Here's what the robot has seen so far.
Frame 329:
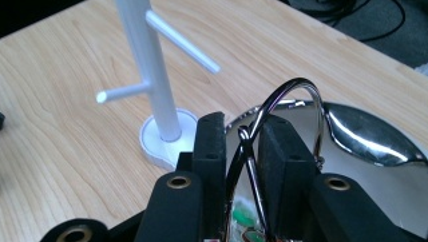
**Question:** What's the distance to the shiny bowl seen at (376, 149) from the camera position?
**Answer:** Roughly 12.9 cm

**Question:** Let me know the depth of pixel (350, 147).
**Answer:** Roughly 13.2 cm

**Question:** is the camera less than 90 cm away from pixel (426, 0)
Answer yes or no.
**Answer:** No

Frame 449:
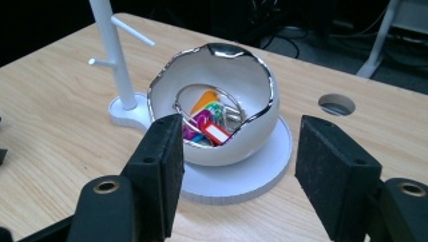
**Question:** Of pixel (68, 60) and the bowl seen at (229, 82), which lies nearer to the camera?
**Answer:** The bowl seen at (229, 82)

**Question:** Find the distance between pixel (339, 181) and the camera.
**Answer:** Roughly 7.6 cm

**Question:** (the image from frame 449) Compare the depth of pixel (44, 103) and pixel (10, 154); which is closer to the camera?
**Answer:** Pixel (10, 154)

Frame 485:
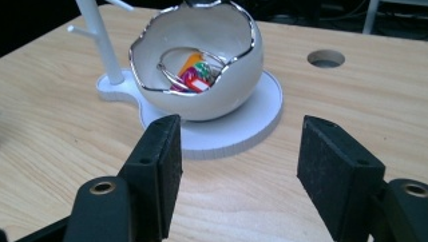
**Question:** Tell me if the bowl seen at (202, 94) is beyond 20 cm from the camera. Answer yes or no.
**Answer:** Yes

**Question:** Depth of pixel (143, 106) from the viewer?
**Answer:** Roughly 35.0 cm

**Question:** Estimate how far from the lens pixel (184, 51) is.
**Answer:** Roughly 36.2 cm

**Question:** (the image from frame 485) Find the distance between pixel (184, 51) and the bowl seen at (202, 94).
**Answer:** Roughly 12.5 cm

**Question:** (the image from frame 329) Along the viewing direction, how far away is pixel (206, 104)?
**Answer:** Roughly 30.9 cm

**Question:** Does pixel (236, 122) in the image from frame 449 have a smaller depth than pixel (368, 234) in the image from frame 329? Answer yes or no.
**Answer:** No

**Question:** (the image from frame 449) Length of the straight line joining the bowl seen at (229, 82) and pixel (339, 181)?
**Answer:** Roughly 29.2 cm

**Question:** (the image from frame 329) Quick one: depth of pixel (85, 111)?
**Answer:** Roughly 31.6 cm

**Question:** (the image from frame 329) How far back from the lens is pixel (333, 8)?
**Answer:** Roughly 144.2 cm

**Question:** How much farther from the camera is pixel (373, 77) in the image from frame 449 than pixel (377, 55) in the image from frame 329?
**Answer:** 120.2 cm

